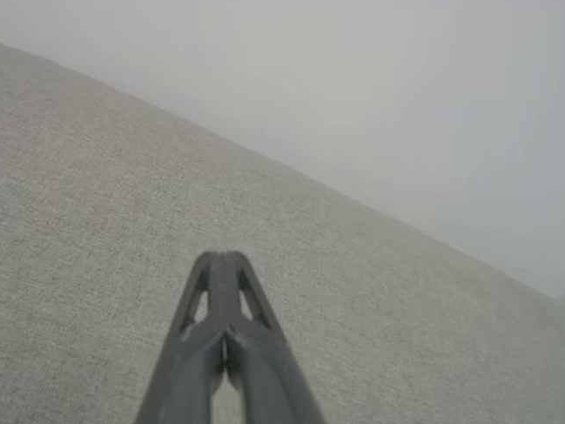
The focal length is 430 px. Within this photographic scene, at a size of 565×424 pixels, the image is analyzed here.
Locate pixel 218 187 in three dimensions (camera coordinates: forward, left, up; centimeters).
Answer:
(34.9, 5.3, 2.0)

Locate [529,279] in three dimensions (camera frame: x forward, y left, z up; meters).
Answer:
(0.822, -0.433, -0.118)

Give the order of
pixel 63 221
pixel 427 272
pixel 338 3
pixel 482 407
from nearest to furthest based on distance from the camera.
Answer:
pixel 63 221 → pixel 482 407 → pixel 427 272 → pixel 338 3

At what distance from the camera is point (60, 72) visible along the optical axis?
40.4cm

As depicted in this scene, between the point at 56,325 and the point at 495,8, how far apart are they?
0.603 meters

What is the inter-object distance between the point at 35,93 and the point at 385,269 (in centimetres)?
33.3

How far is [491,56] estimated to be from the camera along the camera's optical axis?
23.23 inches

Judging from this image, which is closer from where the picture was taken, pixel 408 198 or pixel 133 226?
pixel 133 226

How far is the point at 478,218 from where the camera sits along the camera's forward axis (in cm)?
73.8

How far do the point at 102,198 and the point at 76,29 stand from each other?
14.50 inches

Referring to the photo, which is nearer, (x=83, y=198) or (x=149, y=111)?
(x=83, y=198)

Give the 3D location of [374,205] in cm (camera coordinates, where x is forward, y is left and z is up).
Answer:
(70.5, -14.2, 1.2)

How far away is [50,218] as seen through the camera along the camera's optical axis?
23.4 cm

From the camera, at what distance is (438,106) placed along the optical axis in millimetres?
625

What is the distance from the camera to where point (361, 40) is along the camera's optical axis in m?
0.563

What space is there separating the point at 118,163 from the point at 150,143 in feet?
0.179

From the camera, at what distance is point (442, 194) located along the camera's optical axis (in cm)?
70.7

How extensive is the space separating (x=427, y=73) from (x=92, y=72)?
17.72 inches

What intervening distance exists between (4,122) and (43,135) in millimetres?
30

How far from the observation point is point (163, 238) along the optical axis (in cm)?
26.7

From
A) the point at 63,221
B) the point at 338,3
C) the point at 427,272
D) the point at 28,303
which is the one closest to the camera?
the point at 28,303

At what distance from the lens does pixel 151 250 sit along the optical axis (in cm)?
25.3

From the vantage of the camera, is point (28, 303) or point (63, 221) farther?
point (63, 221)
